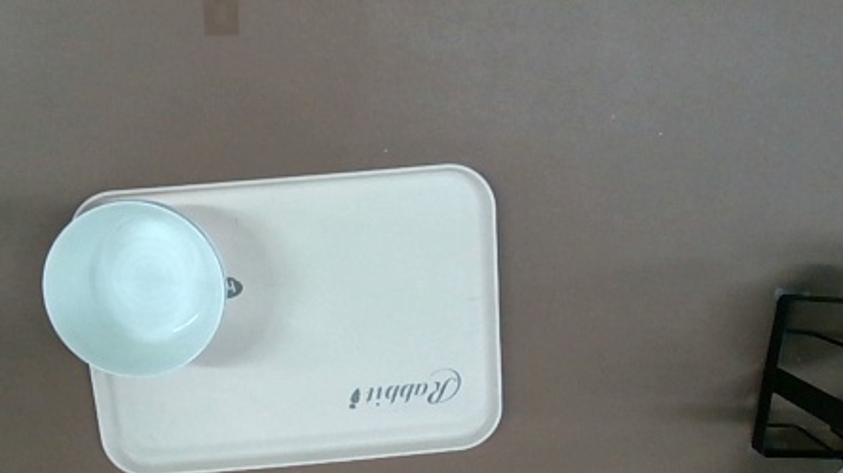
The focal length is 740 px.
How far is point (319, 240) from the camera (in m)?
0.539
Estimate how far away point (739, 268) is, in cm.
55.8
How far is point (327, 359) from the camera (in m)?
0.559
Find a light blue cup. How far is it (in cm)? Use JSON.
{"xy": [133, 274], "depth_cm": 52.4}
